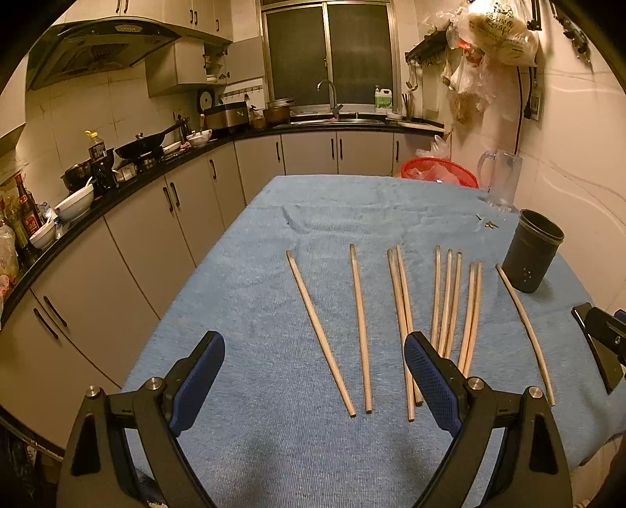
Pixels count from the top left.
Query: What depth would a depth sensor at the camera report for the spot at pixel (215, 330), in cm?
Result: About 24.1 centimetres.
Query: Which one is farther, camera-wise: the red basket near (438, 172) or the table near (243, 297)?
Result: The red basket.
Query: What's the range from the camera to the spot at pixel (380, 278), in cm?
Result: About 29.4 centimetres.
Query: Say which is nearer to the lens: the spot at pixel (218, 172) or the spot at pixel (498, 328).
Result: The spot at pixel (498, 328).
